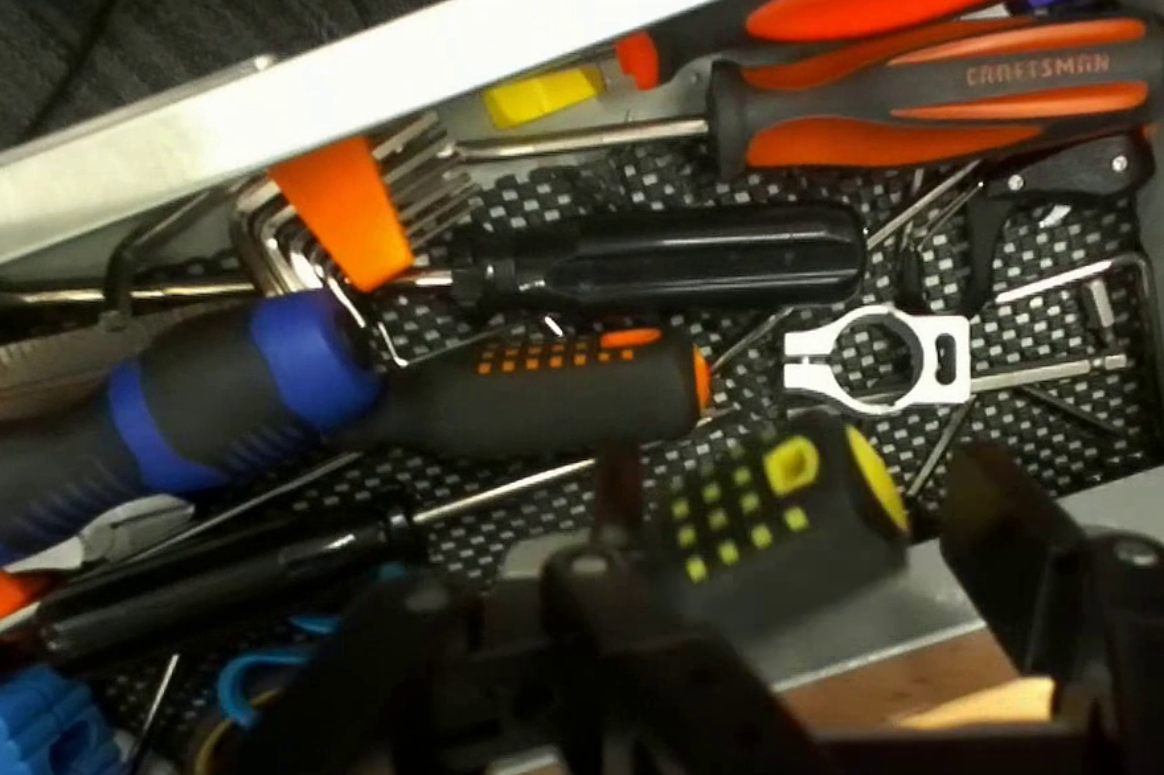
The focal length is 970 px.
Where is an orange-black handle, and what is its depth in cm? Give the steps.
Location: (568, 384)
Edge pixels: (367, 413), (708, 384)
Apparent size = sqrt((708 - 367)^2 + (413 - 384)^2) = 342 px
Physical size ≈ 10.0 cm
Depth = focal length * physical size / apparent size = 970 * 10.0 / 342 = 28.4 cm
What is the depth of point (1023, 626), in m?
0.132
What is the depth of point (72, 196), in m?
0.256
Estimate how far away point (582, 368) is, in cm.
27.2
